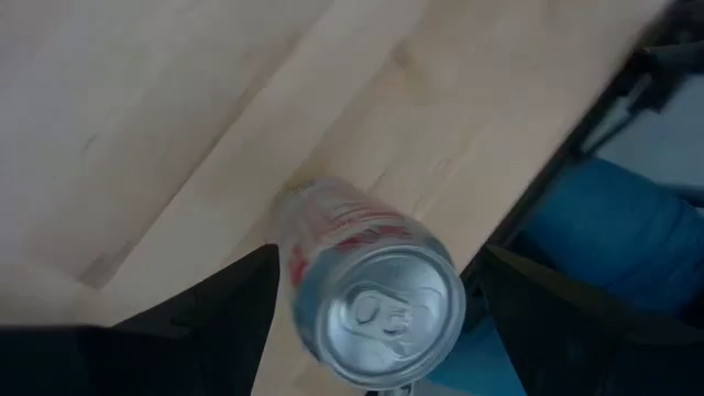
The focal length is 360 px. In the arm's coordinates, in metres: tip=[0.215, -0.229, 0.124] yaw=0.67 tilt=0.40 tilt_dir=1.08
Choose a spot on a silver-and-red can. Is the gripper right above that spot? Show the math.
Silver-and-red can: at (374, 297)
Spot straight below the gripper: (373, 253)
Gap right in the image ≈ 0.000 m
Gap up in the image ≈ -0.015 m
Image right, in the arm's axes = (cos(yaw), sin(yaw)) = (cos(0.67), sin(0.67)) = (0.784, 0.621)
Image up, in the arm's axes = (-sin(yaw), cos(yaw)) = (-0.621, 0.784)
Move = gap right × image right + gap up × image up = 0.000 × (0.784, 0.621) + (-0.015) × (-0.621, 0.784) = (0.009, -0.012) m
Goal = tip + move = (0.215, -0.229) + (0.009, -0.012) = (0.224, -0.241) m
Distance to move = √(0.009² + (-0.012)²) = 0.015 m
Lined up (within 0.02 m)? 0.015 < 0.02, so yes
